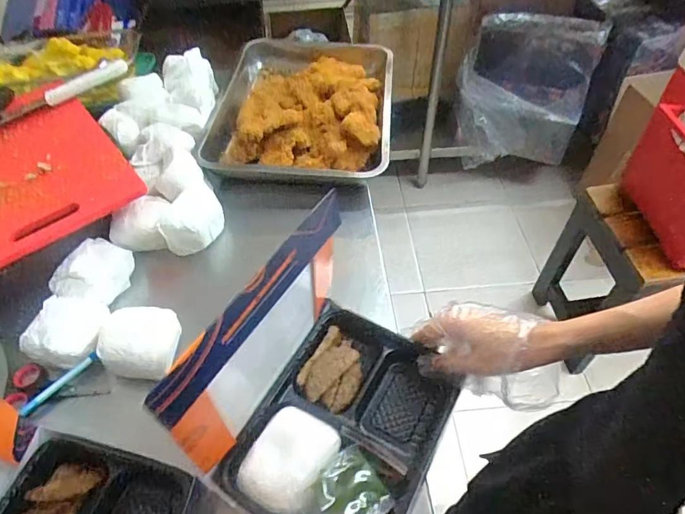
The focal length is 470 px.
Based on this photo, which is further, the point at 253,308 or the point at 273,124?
the point at 273,124

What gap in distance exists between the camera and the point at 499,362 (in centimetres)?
42.3

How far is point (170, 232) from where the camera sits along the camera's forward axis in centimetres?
58.3

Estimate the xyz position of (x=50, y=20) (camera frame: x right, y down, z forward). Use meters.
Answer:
(-0.531, -0.431, 0.858)

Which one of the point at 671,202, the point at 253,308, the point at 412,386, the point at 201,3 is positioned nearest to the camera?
the point at 253,308

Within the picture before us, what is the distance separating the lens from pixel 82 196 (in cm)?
57.9

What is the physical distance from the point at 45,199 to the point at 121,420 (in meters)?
0.281

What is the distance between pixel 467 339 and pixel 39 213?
20.06 inches

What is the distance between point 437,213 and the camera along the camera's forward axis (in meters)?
1.778

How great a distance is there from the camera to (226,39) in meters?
1.338

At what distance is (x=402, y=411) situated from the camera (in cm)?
48.2

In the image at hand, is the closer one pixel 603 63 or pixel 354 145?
pixel 354 145

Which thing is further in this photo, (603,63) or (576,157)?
(576,157)

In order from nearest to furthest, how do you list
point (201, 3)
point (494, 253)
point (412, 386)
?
1. point (412, 386)
2. point (201, 3)
3. point (494, 253)

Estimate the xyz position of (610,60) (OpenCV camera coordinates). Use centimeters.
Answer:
(82.3, -60.3, 144.3)

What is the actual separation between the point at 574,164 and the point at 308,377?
4.803 feet

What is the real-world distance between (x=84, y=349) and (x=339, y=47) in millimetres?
666

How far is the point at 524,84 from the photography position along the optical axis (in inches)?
60.87

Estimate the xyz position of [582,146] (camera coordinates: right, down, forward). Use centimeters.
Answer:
(80.1, -37.0, 157.2)

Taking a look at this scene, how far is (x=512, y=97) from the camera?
5.082 feet

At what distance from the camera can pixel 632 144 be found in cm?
148.7

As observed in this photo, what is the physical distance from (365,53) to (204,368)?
74.6 centimetres

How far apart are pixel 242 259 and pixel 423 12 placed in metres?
1.233
